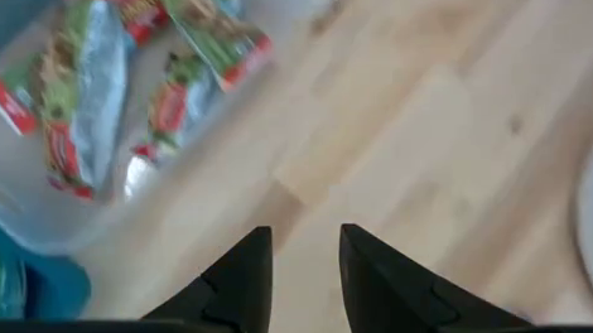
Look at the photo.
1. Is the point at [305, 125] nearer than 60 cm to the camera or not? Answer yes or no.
Yes
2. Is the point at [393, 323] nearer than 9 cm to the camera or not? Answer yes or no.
Yes
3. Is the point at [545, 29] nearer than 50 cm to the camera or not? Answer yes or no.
Yes
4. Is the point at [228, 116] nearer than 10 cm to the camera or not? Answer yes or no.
No
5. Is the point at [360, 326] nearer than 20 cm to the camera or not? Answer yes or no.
Yes
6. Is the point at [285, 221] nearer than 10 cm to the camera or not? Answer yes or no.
No
